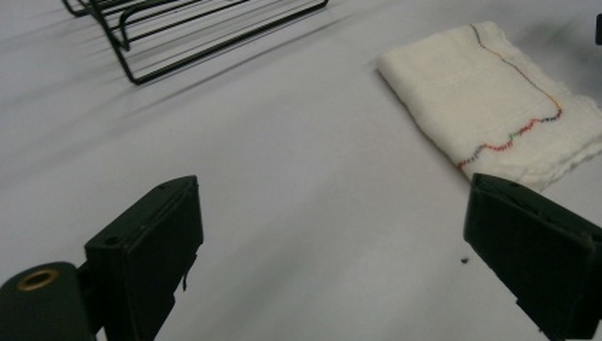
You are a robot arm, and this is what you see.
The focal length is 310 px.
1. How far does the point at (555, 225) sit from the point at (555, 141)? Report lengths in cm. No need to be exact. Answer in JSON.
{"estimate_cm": 19}
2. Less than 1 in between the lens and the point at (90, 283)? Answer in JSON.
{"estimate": false}
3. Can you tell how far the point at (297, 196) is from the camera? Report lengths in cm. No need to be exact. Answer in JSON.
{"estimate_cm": 18}
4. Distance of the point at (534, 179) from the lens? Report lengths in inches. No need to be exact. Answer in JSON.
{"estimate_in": 7}
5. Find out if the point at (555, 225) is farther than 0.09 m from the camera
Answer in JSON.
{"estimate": false}
